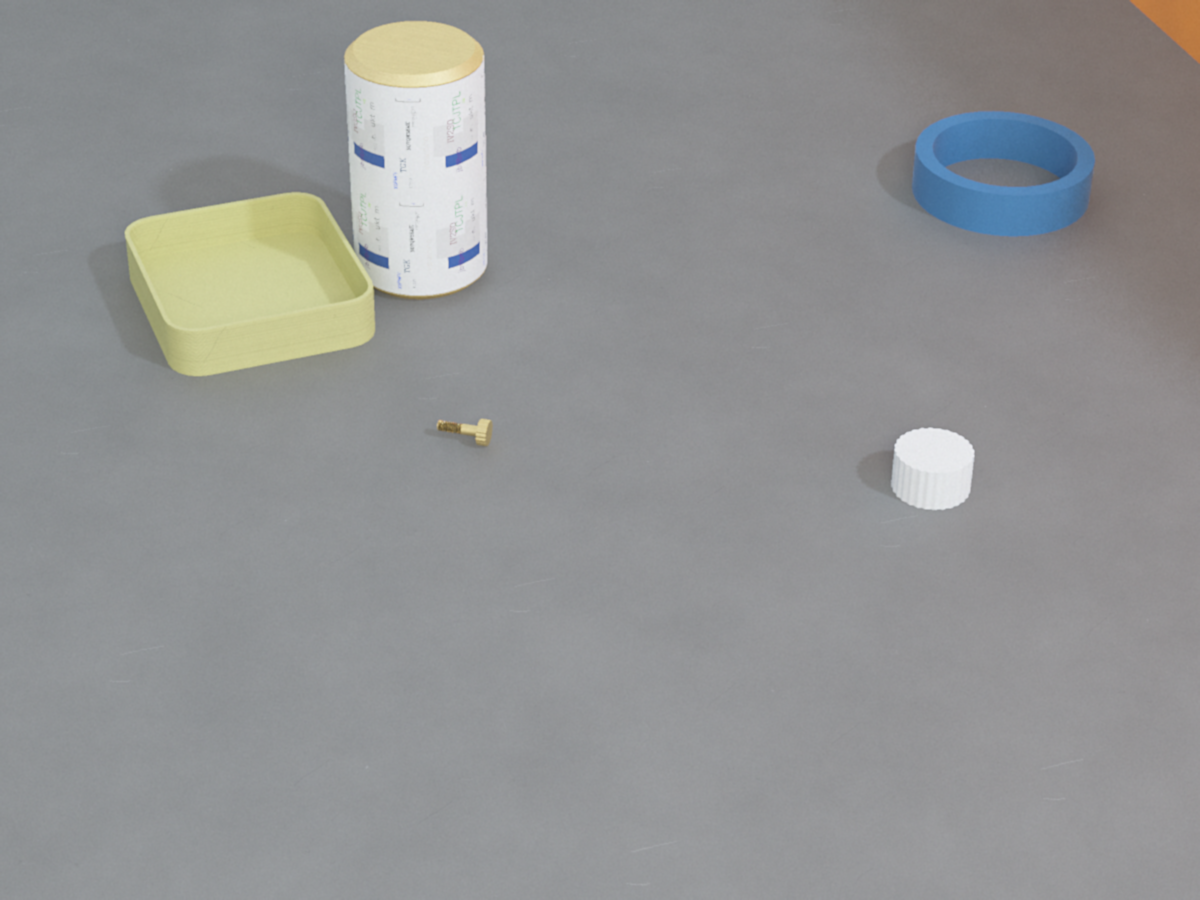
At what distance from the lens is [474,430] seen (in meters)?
1.125

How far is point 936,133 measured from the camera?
133.1 cm

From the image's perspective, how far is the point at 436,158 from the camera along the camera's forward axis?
118.4 cm

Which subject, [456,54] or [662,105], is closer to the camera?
[456,54]

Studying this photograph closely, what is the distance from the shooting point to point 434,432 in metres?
1.137

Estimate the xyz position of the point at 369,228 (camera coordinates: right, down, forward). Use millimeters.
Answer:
(-112, -108, 1214)

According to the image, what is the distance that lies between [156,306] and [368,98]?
0.460 feet

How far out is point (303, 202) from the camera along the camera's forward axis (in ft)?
4.160

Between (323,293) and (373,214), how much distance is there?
0.050 meters

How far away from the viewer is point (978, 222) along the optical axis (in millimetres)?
1289

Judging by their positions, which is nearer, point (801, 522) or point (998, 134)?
point (801, 522)

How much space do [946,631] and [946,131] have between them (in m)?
0.400

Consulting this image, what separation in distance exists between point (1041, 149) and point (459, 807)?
58.4 cm

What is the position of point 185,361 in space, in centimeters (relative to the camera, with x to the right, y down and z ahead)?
(-19.4, -4.1, 116.9)

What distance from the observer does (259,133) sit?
54.05 inches

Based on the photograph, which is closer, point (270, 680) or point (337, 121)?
point (270, 680)

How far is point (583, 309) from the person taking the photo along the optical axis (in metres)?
1.226
